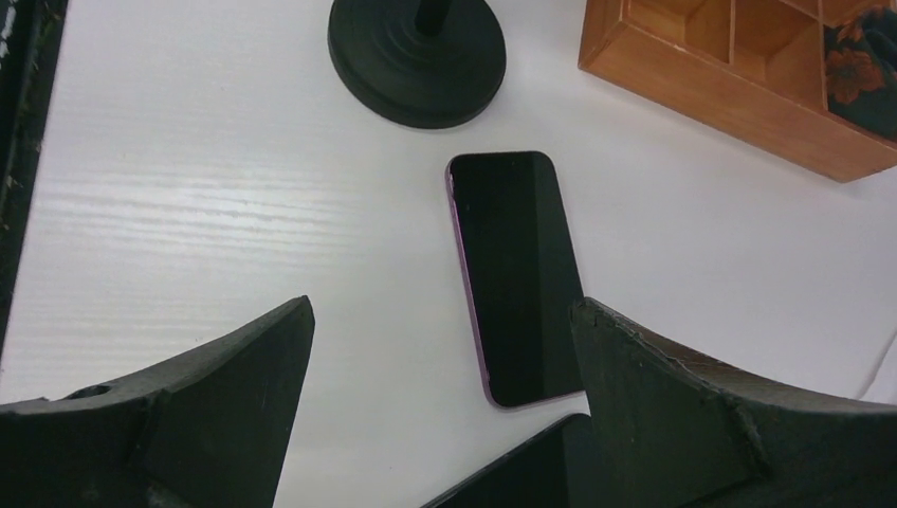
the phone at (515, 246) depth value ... 26.6 centimeters
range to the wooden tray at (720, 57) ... 31.3 centimeters
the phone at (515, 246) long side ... 14.4 centimeters
